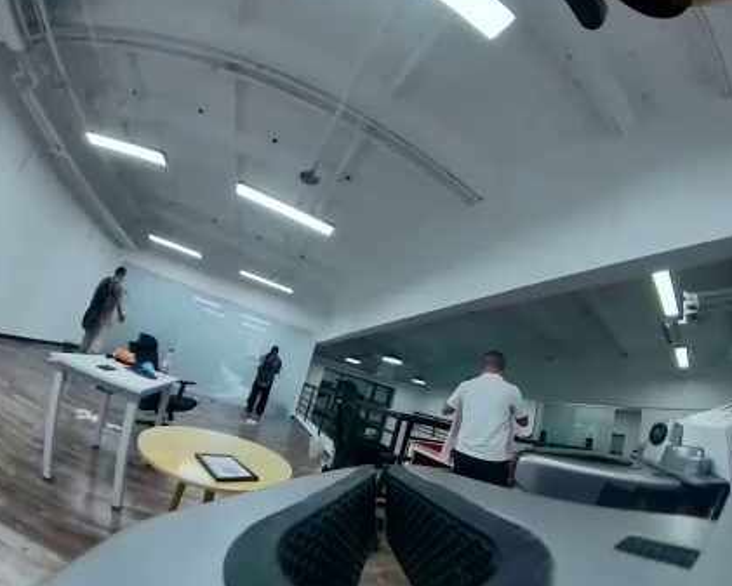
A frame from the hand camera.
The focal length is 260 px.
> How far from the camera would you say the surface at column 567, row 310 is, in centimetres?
approximately 431.7 cm
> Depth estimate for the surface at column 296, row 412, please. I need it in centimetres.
approximately 613.1 cm
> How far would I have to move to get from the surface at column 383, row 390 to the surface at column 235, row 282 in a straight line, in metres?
approximately 4.786 m
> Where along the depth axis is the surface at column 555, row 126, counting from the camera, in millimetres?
approximately 1885 mm
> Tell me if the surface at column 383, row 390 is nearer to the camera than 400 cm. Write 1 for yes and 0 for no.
0
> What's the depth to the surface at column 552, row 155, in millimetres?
approximately 2046 mm
